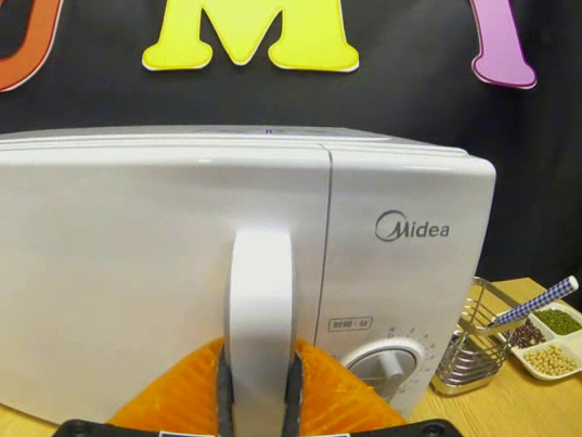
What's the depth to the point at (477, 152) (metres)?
Depth: 0.561 metres.
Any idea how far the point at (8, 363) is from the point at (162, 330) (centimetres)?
approx 12.0 centimetres
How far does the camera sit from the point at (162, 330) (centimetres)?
It's 13.4 centimetres away.
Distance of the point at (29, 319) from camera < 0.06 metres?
No.
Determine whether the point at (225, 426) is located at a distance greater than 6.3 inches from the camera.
No.
